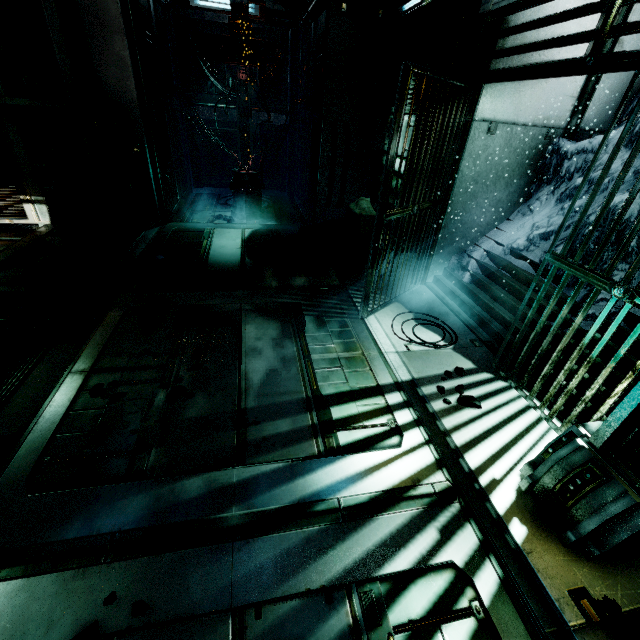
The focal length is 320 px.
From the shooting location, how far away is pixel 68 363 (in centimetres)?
362

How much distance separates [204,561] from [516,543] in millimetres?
2205

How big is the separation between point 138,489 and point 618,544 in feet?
11.2

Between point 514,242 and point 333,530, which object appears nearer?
point 333,530

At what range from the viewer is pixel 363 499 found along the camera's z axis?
8.25 feet

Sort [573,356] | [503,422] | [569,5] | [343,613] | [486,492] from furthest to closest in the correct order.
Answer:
[569,5], [503,422], [573,356], [486,492], [343,613]

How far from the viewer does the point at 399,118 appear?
3.38 metres

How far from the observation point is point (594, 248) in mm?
3807

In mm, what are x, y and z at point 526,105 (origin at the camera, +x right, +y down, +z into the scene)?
(2942, -3056, 4559)

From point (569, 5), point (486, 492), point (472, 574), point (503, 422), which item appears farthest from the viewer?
point (569, 5)

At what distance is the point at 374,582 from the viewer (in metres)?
2.06

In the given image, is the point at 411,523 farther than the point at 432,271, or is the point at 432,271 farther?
the point at 432,271

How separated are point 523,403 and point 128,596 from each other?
12.6 feet

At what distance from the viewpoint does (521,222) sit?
17.0 ft

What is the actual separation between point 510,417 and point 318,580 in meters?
2.48

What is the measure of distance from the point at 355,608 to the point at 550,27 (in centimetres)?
651

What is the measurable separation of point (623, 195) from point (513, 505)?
11.9 ft

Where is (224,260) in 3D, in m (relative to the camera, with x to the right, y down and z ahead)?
(-1.82, -1.13, 6.10)

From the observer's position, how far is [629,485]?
2170 millimetres

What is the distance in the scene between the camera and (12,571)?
77.7 inches

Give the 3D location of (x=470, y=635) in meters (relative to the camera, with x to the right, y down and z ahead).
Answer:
(0.89, 1.87, 1.89)

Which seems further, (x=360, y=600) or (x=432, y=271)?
(x=432, y=271)

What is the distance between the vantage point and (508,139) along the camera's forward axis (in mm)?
4770
